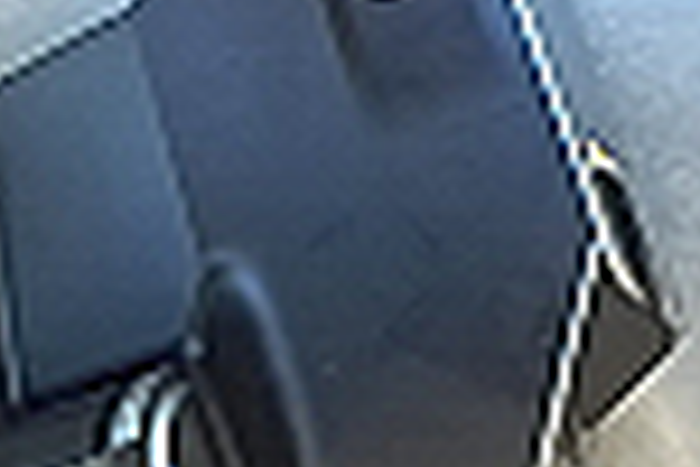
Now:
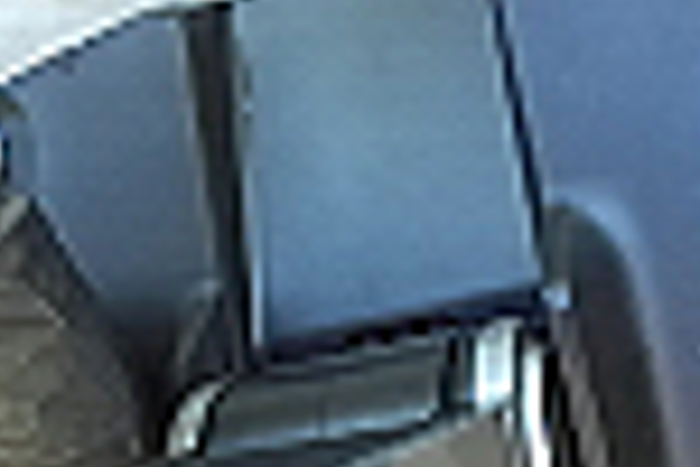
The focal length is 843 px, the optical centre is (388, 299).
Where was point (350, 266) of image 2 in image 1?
[81, 325]
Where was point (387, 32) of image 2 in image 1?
[91, 122]
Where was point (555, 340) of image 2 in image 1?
[193, 383]
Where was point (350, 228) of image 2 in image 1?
[78, 294]
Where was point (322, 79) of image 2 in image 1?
[45, 166]
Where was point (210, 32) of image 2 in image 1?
out of view
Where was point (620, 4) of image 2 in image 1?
[235, 101]
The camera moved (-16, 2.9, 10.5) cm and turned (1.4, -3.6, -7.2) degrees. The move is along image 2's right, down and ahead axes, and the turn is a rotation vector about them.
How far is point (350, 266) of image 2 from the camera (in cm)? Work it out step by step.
Same point in image 1: (81, 325)
Lens distortion: small
Without the rotation = (81, 325) rotated by (-1.4, 3.6, 7.2) degrees = (137, 310)
Shift in x = 137 - 350 = -213 px
Pixels from centre = 137 - 388 = -251 px
Depth = (focal length × move right - pixels from centre × move ahead) / shift = (843 × (-16) - (-251) × 10.5) / (-213) = (-13488 - (-2635.5)) / (-213) = -10852.5 / (-213) = 51.0 cm
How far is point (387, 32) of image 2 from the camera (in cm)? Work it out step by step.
Same point in image 1: (91, 122)
Lens distortion: small
Without the rotation = (91, 122) rotated by (-1.4, 3.6, 7.2) degrees = (173, 115)
Shift in x = 173 - 387 = -214 px
Pixels from centre = 173 - 388 = -215 px
Depth = (focal length × move right - pixels from centre × move ahead) / shift = (843 × (-16) - (-215) × 10.5) / (-214) = (-13488 - (-2257.5)) / (-214) = -11230.5 / (-214) = 52.5 cm
